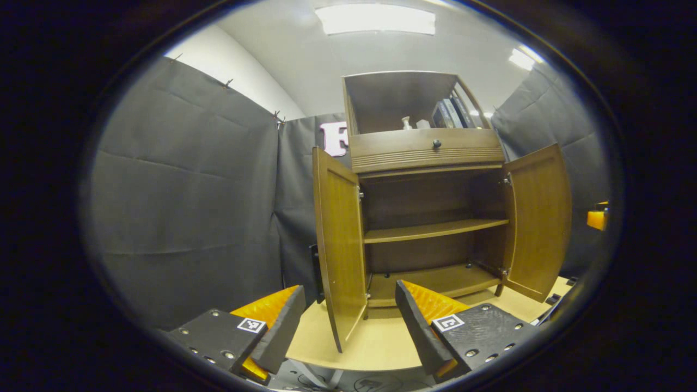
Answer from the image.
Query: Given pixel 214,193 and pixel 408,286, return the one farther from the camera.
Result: Pixel 214,193
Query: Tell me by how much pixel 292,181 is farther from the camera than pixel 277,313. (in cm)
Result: 100.1 cm
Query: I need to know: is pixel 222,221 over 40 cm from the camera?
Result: Yes
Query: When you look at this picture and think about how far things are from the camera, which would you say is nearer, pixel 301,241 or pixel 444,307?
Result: Pixel 444,307
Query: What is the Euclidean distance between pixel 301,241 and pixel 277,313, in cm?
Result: 99.2 cm
